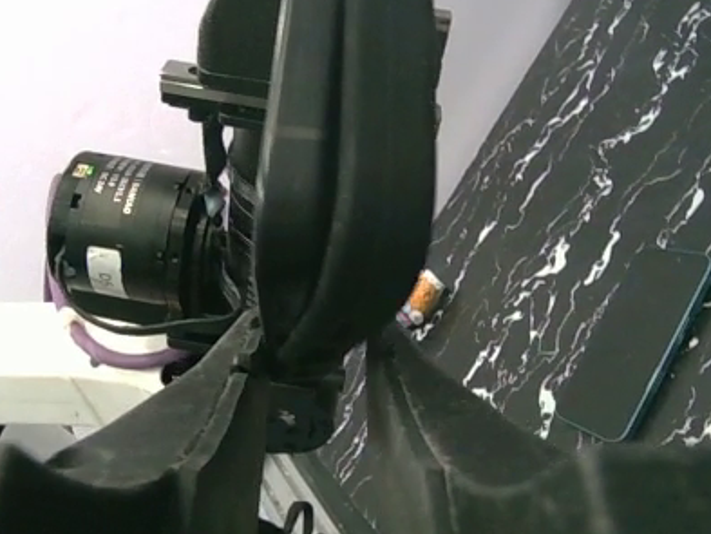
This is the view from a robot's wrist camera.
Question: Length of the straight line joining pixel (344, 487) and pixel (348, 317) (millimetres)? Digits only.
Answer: 663

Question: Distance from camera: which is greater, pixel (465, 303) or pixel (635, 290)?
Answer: pixel (465, 303)

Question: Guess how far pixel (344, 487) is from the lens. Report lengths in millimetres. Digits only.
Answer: 719

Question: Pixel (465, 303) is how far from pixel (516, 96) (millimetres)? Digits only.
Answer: 295

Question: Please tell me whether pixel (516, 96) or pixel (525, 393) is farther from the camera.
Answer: pixel (516, 96)

